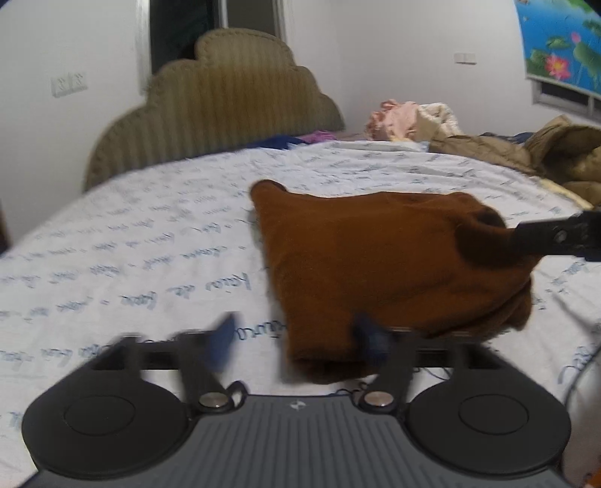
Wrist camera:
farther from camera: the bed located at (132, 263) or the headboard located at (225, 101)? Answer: the headboard
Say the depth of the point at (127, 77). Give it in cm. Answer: 98.9 centimeters
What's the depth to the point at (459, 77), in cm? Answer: 163.1 centimeters
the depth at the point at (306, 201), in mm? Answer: 334 millimeters
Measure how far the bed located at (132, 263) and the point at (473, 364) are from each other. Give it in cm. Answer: 31.4 centimeters
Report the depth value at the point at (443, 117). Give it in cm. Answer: 96.2 centimeters
